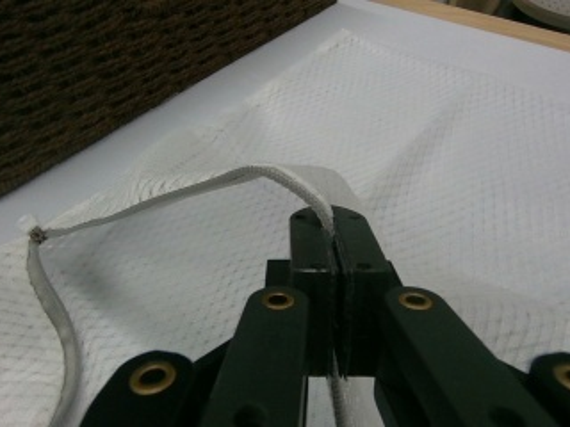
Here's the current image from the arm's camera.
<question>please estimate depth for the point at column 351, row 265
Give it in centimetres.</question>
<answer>7.8 cm</answer>
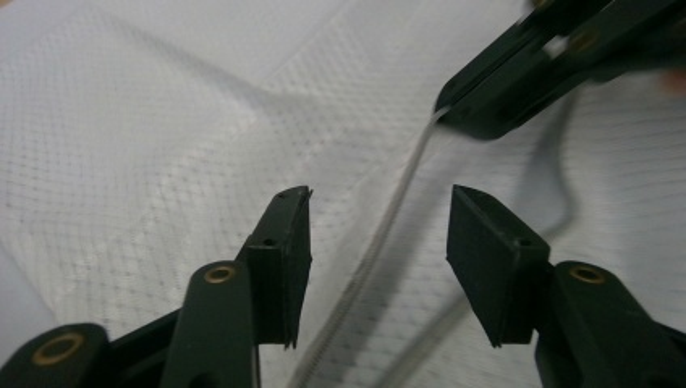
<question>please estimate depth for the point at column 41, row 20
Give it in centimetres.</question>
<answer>27.3 cm</answer>
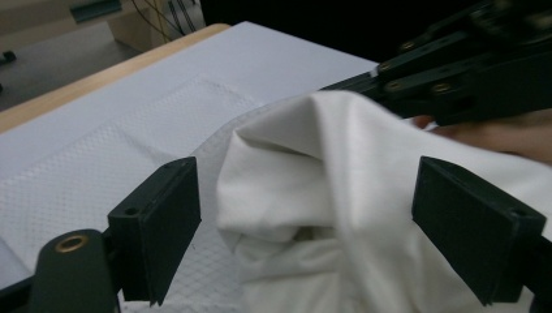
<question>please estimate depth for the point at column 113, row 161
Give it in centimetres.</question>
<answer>29.0 cm</answer>
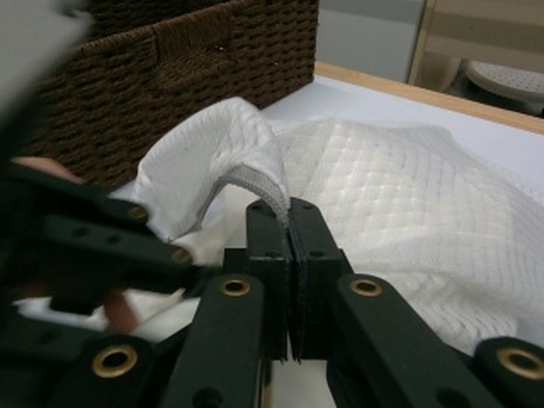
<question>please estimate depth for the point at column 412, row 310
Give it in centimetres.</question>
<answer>8.1 cm</answer>
